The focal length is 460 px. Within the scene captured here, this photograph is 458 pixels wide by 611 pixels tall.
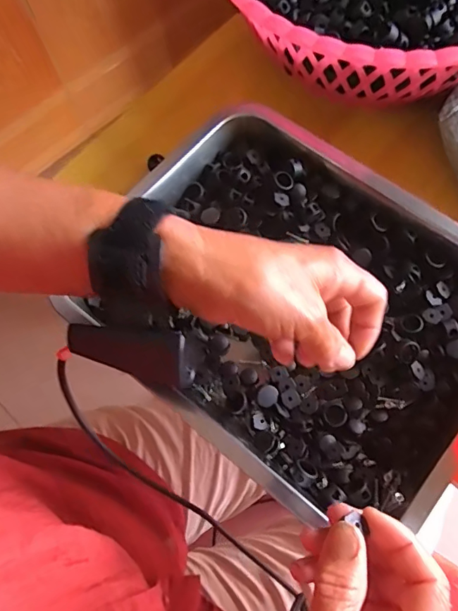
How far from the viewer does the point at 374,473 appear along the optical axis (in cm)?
30.1

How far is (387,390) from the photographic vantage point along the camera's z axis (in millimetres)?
326

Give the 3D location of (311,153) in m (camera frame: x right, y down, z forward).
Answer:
(0.071, -0.128, 0.398)

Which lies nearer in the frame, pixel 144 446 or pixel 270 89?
pixel 144 446

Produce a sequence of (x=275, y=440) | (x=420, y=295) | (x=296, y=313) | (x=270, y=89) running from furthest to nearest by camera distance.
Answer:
1. (x=270, y=89)
2. (x=420, y=295)
3. (x=275, y=440)
4. (x=296, y=313)

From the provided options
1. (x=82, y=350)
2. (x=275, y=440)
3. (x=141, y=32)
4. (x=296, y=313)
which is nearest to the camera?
(x=296, y=313)

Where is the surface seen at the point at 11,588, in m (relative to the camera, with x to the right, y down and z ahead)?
(-0.114, 0.149, 0.237)

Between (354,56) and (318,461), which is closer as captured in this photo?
(318,461)

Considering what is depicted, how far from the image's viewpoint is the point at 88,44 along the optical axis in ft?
3.390

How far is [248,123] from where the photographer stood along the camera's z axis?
409 mm

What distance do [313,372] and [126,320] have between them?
0.157 m

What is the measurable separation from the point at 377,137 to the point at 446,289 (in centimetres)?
18.8

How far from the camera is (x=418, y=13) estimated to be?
37.6 centimetres

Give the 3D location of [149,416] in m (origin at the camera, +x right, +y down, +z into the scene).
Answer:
(-0.086, 0.122, 0.499)

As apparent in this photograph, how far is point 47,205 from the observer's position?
224 millimetres

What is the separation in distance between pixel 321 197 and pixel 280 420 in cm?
18.7

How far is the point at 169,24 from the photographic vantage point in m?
1.074

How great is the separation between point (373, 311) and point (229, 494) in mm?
313

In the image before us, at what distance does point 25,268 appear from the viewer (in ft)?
0.774

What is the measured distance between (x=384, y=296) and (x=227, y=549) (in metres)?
0.359

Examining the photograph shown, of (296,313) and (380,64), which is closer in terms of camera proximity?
(296,313)

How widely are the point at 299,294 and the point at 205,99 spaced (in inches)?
13.90

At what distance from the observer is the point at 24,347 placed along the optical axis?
1.073 metres
